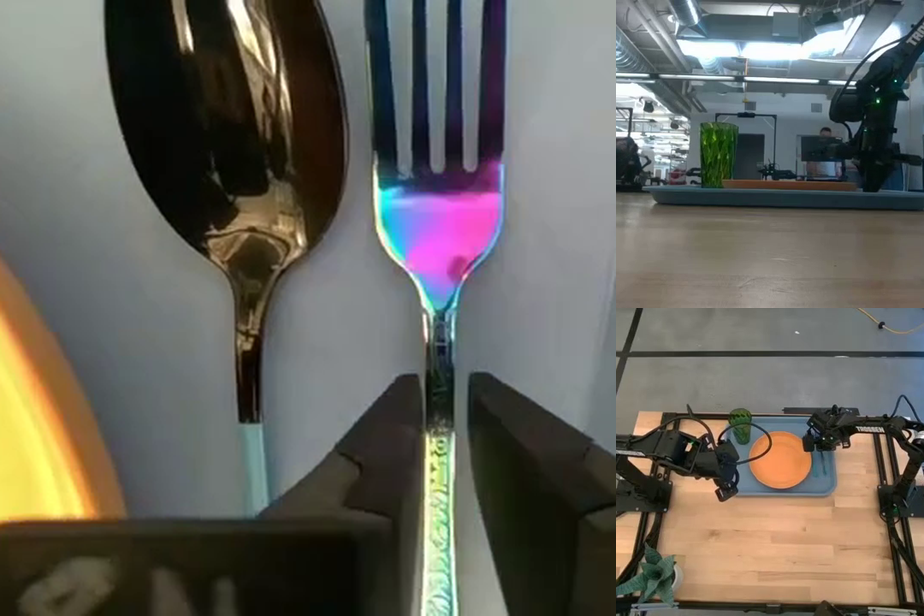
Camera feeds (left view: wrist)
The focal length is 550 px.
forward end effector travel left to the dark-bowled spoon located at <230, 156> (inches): 0.3
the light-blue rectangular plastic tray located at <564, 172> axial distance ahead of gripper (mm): 16
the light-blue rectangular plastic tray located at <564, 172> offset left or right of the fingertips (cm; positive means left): -2.4
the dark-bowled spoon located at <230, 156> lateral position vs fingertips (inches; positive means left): +1.6
